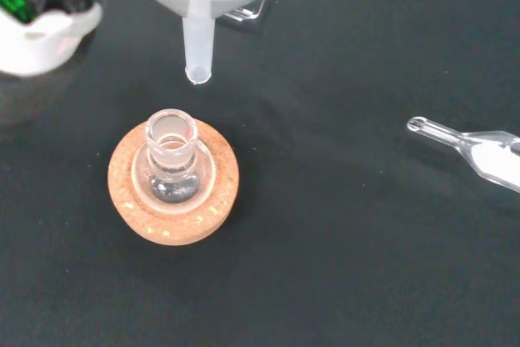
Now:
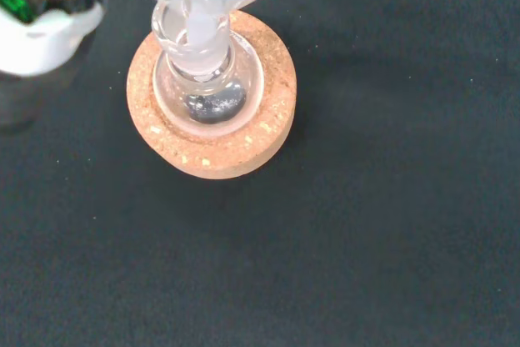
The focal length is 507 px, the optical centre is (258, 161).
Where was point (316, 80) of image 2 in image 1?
[252, 174]
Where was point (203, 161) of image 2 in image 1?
[164, 232]
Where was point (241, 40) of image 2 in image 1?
[200, 145]
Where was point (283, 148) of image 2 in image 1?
[224, 225]
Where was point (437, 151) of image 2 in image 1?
[336, 235]
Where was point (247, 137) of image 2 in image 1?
[199, 216]
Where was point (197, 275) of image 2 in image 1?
[147, 322]
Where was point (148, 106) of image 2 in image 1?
[125, 186]
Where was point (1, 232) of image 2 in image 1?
out of view
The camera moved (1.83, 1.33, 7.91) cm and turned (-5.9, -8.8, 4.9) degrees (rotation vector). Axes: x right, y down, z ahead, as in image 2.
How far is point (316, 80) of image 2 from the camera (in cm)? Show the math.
Same point in image 1: (252, 174)
Lens distortion: small
Without the rotation = (252, 174) rotated by (5.9, 8.8, -4.9) degrees = (329, 119)
Shift in y = 119 − 80 = 39 px
Pixels from centre = 119 − 161 = -42 px
Depth = (focal length × move down − pixels from centre × move ahead) ÷ shift = (507 × 1.33 − (-42) × 7.91) ÷ 39 = (674.31 − (-332.22)) ÷ 39 = 1006.53 ÷ 39 = 25.8 cm
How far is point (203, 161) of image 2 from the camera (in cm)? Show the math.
Same point in image 1: (164, 232)
Lens distortion: small
Without the rotation = (164, 232) rotated by (5.9, 8.8, -4.9) degrees = (247, 183)
Shift in x = 247 − 203 = 44 px
Pixels from centre = 247 − 258 = -11 px
Depth = (focal length × move right − pixels from centre × move ahead) ÷ shift = (507 × 1.83 − (-11) × 7.91) ÷ 44 = (927.81 − (-87.01)) ÷ 44 = 1014.82 ÷ 44 = 23.1 cm
